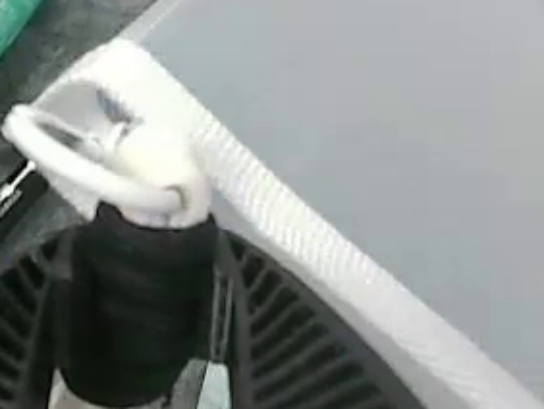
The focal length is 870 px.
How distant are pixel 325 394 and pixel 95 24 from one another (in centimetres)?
18.0

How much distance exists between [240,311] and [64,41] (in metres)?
0.160

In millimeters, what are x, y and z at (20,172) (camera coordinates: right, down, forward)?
(-68, -8, 232)

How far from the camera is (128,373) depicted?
0.120 m

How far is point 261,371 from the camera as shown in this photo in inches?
3.95

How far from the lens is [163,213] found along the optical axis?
108 millimetres

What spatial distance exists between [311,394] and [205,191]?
0.098 feet

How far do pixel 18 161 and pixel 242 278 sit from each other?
0.142 metres

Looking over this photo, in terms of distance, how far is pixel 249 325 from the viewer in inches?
4.20

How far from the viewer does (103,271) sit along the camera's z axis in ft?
0.367

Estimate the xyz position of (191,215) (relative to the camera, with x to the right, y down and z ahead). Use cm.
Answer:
(-1.0, 0.1, 11.1)

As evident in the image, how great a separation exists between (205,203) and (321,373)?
27 millimetres

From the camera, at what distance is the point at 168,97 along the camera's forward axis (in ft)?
0.418

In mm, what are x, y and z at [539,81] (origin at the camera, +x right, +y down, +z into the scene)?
(81, -38, 270)

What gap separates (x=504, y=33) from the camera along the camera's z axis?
271 millimetres

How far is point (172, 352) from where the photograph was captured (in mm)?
119

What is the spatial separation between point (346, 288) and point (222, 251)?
0.092ft

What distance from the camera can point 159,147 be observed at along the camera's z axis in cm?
11.3
